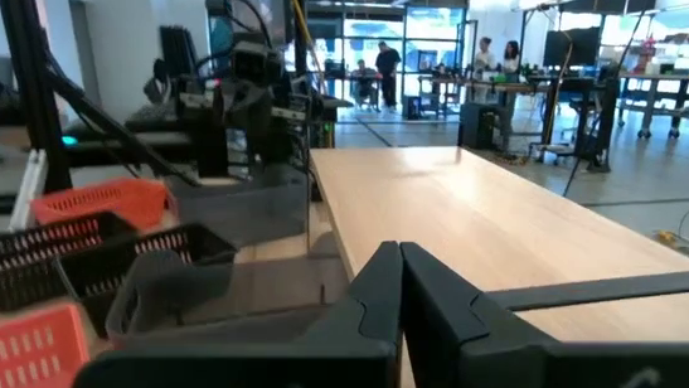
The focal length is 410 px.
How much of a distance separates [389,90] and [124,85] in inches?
106.77

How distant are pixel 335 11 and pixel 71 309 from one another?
452.8 cm

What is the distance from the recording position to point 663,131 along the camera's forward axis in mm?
4917

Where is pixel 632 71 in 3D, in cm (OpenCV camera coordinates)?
(305.4, -129.7, 410.8)

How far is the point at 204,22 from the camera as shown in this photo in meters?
4.151

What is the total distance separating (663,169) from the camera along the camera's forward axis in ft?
12.401

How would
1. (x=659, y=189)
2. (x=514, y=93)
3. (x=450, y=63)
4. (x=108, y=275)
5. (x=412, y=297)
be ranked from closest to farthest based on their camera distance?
(x=412, y=297) → (x=108, y=275) → (x=659, y=189) → (x=514, y=93) → (x=450, y=63)

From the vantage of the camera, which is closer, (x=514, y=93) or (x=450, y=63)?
(x=514, y=93)

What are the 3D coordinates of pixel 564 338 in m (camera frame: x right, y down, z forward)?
(0.103, 0.067, 0.185)

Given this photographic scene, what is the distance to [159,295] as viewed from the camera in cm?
40.4

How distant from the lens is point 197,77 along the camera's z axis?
0.578 metres

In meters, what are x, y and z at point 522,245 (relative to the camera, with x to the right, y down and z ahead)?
(0.123, 0.035, 0.275)

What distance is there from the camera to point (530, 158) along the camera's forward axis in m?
4.110

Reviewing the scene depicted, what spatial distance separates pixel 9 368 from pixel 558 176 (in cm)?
391.4

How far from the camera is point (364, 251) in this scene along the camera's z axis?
0.260m

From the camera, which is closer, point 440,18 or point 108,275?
point 108,275

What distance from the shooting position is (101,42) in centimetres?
400.2

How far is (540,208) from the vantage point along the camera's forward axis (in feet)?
1.104

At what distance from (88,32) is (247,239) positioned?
4.365m

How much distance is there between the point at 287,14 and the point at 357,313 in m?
0.623

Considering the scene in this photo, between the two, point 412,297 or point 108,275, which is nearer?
point 412,297

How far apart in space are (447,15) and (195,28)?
2.660 m

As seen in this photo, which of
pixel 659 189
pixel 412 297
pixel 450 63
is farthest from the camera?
pixel 450 63
